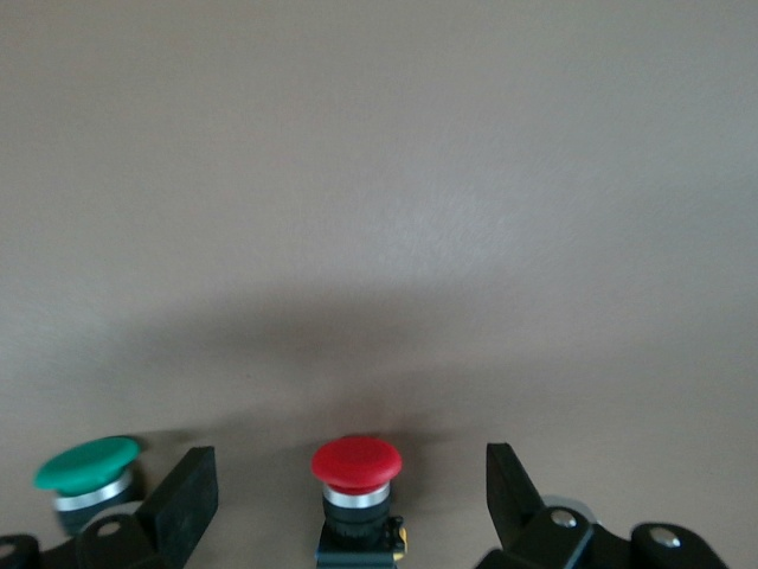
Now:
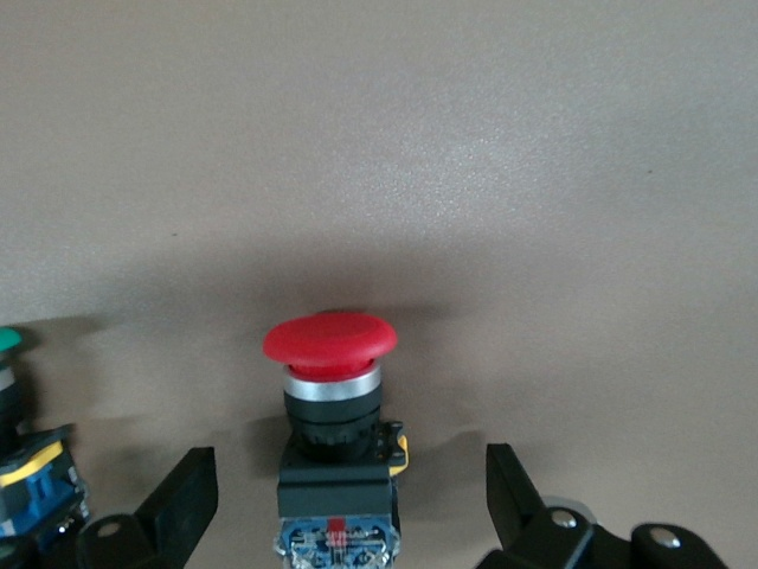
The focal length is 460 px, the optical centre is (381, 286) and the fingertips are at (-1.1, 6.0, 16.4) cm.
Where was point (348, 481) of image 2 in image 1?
[365, 564]
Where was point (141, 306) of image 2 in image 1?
[221, 424]
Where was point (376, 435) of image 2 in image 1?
[384, 528]
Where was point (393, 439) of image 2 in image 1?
[396, 532]
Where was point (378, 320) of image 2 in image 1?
[389, 447]
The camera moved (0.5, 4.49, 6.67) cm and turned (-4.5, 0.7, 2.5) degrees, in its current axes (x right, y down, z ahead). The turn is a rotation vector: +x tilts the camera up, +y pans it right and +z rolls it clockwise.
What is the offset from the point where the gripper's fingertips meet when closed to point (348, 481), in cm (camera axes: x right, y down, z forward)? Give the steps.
In image 1: (365, 564)
Lens distortion: small, but the shift is too small to rely on once the turn is undone
Depth ≈ 13.3 cm
Right of the camera = (x - centre x) × depth / focal length = (348 - 381) × 13.3 / 460 = -1.0 cm
Down from the camera = (y - centre y) × depth / focal length = (481 - 286) × 13.3 / 460 = 5.6 cm
From the fingertips = (right, down, depth) - fingertips = (-1.0, 5.6, 13.3) - (-1.1, 6.0, 16.4) = (0.1, -0.4, -3.1) cm
Would the fingertips close on that exact spot? maybe
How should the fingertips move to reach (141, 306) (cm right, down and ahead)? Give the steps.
In image 1: (221, 424)
Lens distortion: small
Corrected for the turn = (221, 424) rotated by (4.5, -0.7, -2.5) degrees = (223, 393)
Parallax in y = 393 - 306 = 87 px
Pixels from centre = 393 - 286 = 107 px
Depth = (focal length × move down - pixels from centre × move ahead) / parallax = (460 × 4.49 - 107 × 6.67) / 87 = (2065.4 - 713.69) / 87 = 1351.71 / 87 = 15.5 cm
Right of the camera = (x - centre x) × depth / focal length = (141 - 381) × 15.5 / 460 = -8.1 cm
Down from the camera = (y - centre y) × depth / focal length = (306 - 286) × 15.5 / 460 = 0.7 cm
From the fingertips = (right, down, depth) - fingertips = (-8.1, 0.7, 15.5) - (-1.1, 6.0, 16.4) = (-7.0, -5.3, -0.9) cm
Would the fingertips close on that exact spot? no
